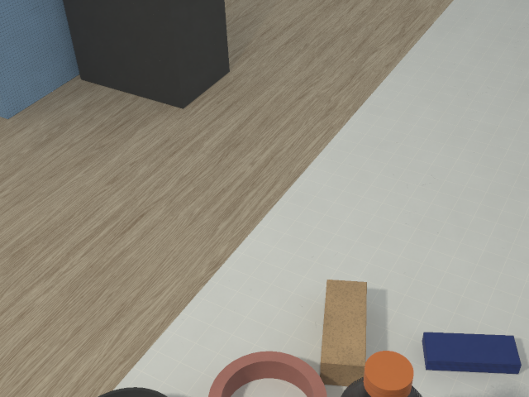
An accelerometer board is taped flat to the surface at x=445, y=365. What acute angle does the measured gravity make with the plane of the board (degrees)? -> 2
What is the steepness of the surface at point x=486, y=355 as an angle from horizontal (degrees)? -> 0
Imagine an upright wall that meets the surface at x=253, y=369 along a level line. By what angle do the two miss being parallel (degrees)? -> 0
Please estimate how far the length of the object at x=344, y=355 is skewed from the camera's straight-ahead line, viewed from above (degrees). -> 9
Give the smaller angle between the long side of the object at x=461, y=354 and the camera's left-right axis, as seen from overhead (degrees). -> 5
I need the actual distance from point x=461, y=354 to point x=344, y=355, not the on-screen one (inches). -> 4.2
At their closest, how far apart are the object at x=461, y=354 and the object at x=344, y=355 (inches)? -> 2.1
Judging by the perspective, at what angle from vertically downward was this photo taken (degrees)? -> 51
